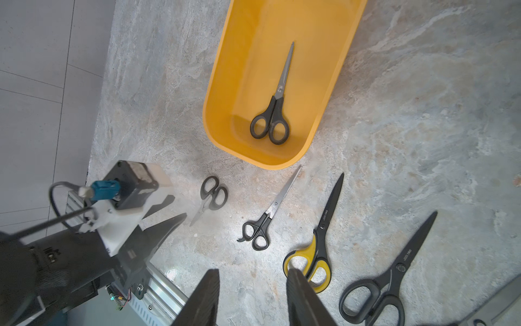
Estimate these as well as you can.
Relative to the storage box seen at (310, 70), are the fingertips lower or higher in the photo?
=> Lower
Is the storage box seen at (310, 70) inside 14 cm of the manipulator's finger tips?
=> No
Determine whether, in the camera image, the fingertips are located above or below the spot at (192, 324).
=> Above
